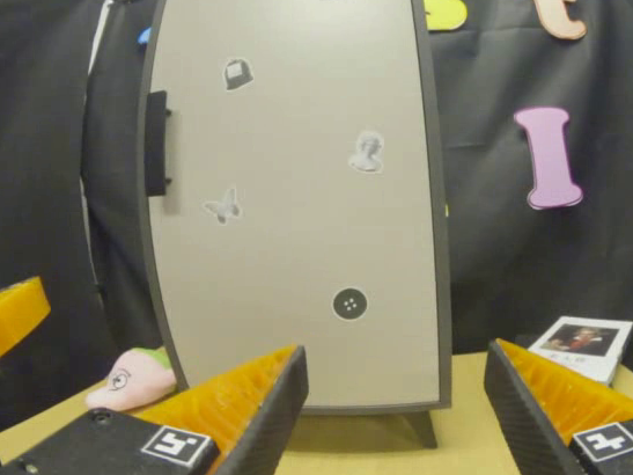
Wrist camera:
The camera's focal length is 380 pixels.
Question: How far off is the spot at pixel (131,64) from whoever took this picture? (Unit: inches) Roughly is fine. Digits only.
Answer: 37

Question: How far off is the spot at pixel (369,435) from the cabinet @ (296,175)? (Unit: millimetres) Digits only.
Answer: 410

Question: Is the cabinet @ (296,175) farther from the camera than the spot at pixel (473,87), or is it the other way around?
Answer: spot at pixel (473,87)

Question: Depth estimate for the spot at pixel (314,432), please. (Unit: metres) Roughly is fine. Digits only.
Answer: 0.48

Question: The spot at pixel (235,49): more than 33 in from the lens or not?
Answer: No

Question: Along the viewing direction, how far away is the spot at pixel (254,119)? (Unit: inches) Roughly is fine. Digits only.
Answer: 15

